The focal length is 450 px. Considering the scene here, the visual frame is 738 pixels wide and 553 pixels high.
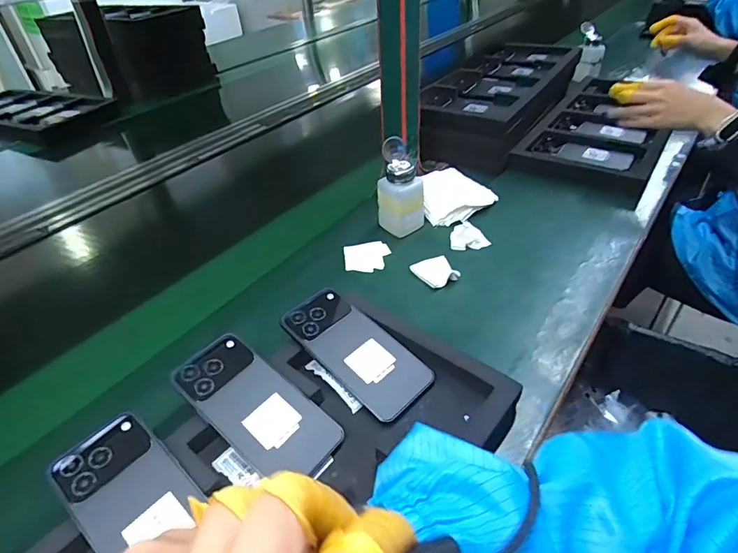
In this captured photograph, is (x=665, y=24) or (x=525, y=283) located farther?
(x=665, y=24)

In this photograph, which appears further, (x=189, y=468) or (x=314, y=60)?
(x=314, y=60)

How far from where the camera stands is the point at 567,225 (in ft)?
2.088

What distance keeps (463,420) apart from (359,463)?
10.4 cm

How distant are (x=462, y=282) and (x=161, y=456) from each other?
383 mm

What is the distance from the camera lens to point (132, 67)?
1.164 metres

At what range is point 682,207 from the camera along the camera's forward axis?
92.7 centimetres

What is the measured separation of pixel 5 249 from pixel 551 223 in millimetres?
832

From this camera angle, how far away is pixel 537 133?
820 mm

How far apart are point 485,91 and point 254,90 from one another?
174.5 cm

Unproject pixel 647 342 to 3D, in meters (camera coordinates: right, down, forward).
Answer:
(0.420, 0.099, 0.678)

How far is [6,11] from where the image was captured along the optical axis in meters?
1.949

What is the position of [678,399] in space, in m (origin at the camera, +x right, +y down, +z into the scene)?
(0.470, 0.186, 0.682)

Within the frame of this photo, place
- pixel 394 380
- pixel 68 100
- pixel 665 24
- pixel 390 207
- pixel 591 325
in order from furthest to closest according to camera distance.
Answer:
1. pixel 68 100
2. pixel 665 24
3. pixel 390 207
4. pixel 591 325
5. pixel 394 380

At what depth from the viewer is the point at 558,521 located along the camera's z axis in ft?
0.722

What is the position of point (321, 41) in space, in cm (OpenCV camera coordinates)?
(-21.5, -105.8, 202.5)

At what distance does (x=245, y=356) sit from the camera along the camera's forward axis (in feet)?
1.451

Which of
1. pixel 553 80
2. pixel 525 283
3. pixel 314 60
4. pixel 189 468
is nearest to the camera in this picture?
pixel 189 468

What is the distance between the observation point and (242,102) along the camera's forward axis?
230.5cm

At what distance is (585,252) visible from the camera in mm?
591

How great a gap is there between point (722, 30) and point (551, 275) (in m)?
1.192

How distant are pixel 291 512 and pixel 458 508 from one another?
10.5 cm

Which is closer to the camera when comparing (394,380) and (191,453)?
(191,453)
